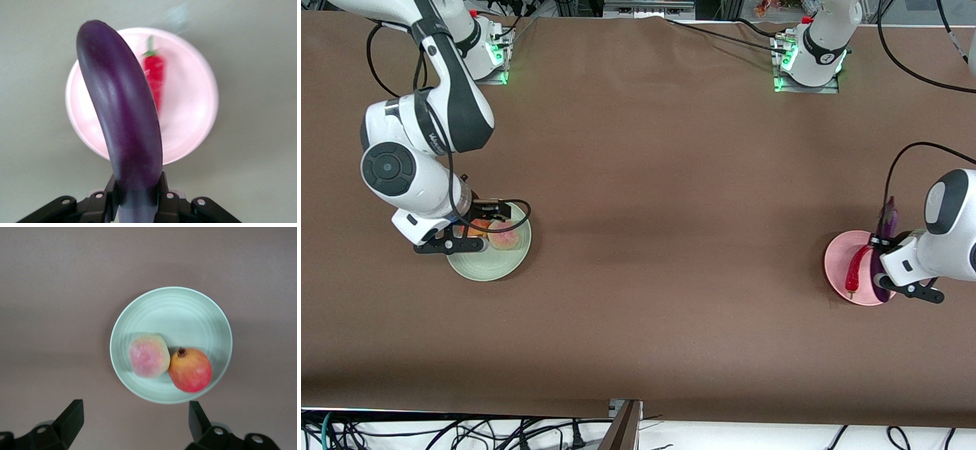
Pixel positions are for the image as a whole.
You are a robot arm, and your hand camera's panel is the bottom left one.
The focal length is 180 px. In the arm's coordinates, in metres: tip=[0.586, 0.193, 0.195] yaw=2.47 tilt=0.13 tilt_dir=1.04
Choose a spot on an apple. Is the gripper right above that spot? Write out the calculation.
Apple: at (190, 370)
Where the gripper would land: (140, 358)
Gap right in the image ≈ 0.081 m
Gap up in the image ≈ -0.023 m
Image right, in the arm's axes = (cos(yaw), sin(yaw)) = (cos(2.47), sin(2.47)) = (-0.783, 0.622)
Image up, in the arm's axes = (-sin(yaw), cos(yaw)) = (-0.622, -0.783)
Move = gap right × image right + gap up × image up = 0.081 × (-0.783, 0.622) + (-0.023) × (-0.622, -0.783) = (-0.049, 0.068) m
Goal = tip + move = (0.586, 0.193) + (-0.049, 0.068) = (0.537, 0.261) m
Length of the move = √((-0.049)² + 0.068²) = 0.084 m
Lined up (within 0.02 m)? 0.084 ≥ 0.02, so no
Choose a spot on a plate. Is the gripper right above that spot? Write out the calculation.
Plate: at (185, 316)
Where the gripper would land: (140, 358)
Gap right in the image ≈ 0.085 m
Gap up in the image ≈ 0.059 m
Image right, in the arm's axes = (cos(yaw), sin(yaw)) = (cos(2.47), sin(2.47)) = (-0.783, 0.622)
Image up, in the arm's axes = (-sin(yaw), cos(yaw)) = (-0.622, -0.783)
Move = gap right × image right + gap up × image up = 0.085 × (-0.783, 0.622) + 0.059 × (-0.622, -0.783) = (-0.103, 0.007) m
Goal = tip + move = (0.586, 0.193) + (-0.103, 0.007) = (0.483, 0.200) m
Length of the move = √((-0.103)² + 0.007²) = 0.103 m
Lined up (within 0.02 m)? 0.103 ≥ 0.02, so no
